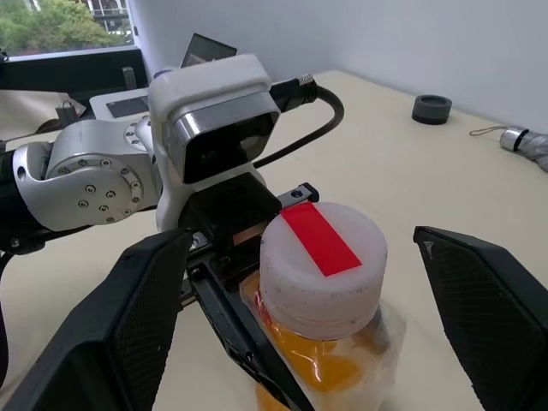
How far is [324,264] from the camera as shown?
0.096m

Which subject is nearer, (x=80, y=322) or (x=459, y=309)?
(x=80, y=322)

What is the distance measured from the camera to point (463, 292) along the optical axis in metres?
0.079

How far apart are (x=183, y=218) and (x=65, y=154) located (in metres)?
0.080

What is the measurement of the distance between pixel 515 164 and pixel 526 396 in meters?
0.522

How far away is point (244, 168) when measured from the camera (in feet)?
0.541

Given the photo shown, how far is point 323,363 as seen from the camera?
0.348 feet

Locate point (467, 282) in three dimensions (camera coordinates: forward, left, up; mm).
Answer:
(78, -46, -18)

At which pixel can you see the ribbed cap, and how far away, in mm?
(321, 303), 93 mm

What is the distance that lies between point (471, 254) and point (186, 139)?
8.9 cm

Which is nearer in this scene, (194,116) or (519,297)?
(519,297)

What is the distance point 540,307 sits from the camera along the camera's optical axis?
2.40 inches

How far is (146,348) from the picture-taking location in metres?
0.069

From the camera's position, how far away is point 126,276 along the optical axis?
0.070 metres

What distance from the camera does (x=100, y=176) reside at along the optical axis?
0.623ft

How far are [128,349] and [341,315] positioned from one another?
5.8 cm

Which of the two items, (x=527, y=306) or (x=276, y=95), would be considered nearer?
(x=527, y=306)

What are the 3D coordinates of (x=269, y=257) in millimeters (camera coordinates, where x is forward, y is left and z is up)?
(100, 0, -15)
